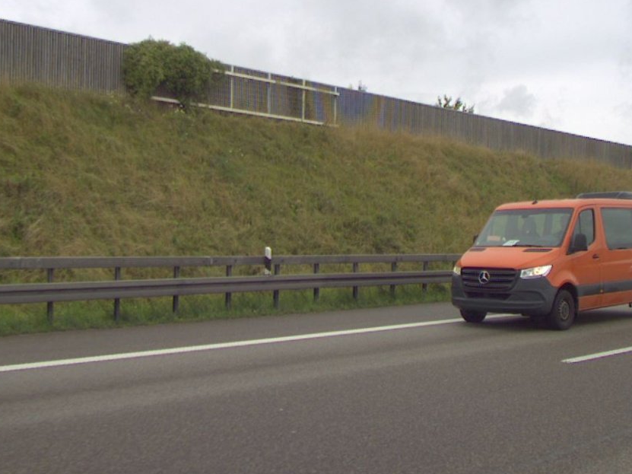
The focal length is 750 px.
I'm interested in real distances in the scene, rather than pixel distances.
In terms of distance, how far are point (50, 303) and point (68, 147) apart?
32.6 feet

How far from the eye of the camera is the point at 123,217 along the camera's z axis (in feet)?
65.7

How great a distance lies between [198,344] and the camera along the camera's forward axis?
10693 millimetres

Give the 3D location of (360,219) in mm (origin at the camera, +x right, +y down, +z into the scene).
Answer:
(1528, -590, 26502)

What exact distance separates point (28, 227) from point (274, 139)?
43.5 ft

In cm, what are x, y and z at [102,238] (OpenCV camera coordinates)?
(-548, 4, 1895)

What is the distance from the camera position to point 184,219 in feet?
71.4

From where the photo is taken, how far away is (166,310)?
14858mm

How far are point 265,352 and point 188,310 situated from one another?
525 cm

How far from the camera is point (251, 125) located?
29.4 metres

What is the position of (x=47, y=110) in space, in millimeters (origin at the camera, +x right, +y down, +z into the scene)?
(-8334, -3765, 22788)

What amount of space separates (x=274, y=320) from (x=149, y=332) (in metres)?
2.78

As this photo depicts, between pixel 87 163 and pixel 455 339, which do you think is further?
pixel 87 163

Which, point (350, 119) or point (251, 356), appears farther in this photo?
point (350, 119)

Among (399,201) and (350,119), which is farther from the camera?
(350,119)

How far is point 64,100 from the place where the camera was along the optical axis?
24193 millimetres

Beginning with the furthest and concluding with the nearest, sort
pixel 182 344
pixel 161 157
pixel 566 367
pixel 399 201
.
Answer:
pixel 399 201, pixel 161 157, pixel 182 344, pixel 566 367

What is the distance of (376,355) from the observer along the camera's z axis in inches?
388

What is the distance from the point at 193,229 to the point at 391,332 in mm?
10259

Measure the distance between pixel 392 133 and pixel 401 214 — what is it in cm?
846

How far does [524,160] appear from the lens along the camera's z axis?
4296 centimetres

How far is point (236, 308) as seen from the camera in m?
15.3

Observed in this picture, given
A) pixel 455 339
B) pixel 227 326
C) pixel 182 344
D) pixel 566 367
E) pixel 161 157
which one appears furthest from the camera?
pixel 161 157
